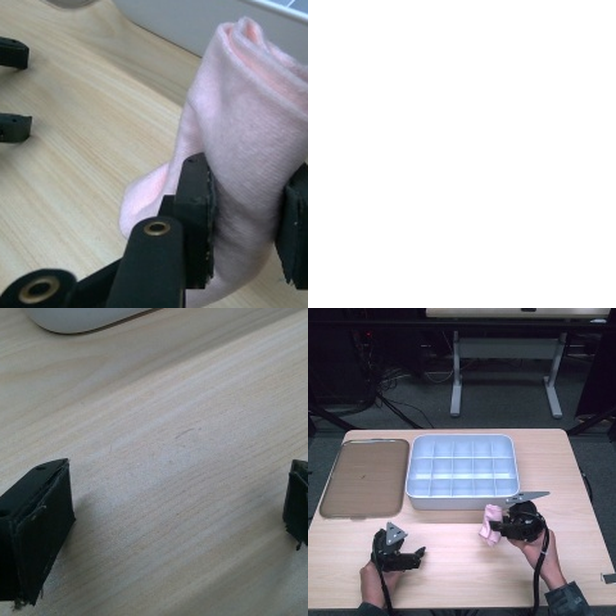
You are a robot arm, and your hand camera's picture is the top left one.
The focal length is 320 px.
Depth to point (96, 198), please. 8.5 inches.
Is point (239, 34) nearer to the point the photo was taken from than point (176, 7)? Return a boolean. True
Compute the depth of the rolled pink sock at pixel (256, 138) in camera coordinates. 3.0 inches.
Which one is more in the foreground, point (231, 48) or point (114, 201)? Point (231, 48).
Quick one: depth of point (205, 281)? 2.9 inches.
